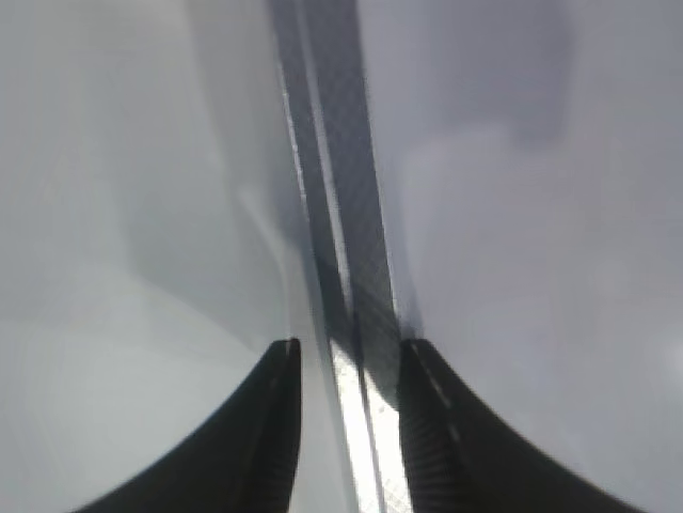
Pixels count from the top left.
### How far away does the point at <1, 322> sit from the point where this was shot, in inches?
5.3 inches.

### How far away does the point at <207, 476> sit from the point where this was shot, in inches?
2.7 inches.

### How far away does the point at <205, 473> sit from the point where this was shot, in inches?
2.7 inches.

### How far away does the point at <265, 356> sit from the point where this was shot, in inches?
4.1 inches.

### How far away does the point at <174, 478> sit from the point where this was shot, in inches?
2.7 inches.

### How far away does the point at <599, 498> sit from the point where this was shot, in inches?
2.5 inches.

